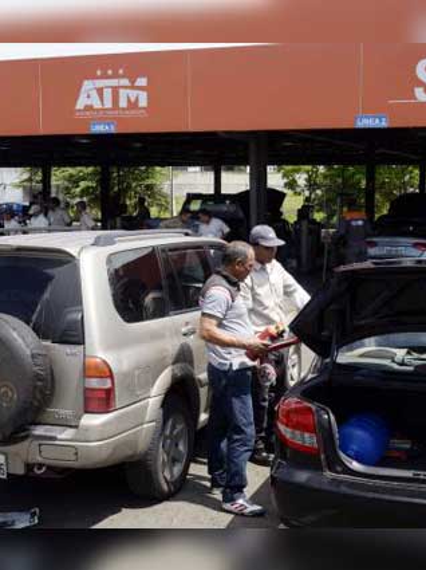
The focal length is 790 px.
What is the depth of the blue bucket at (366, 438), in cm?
444.1
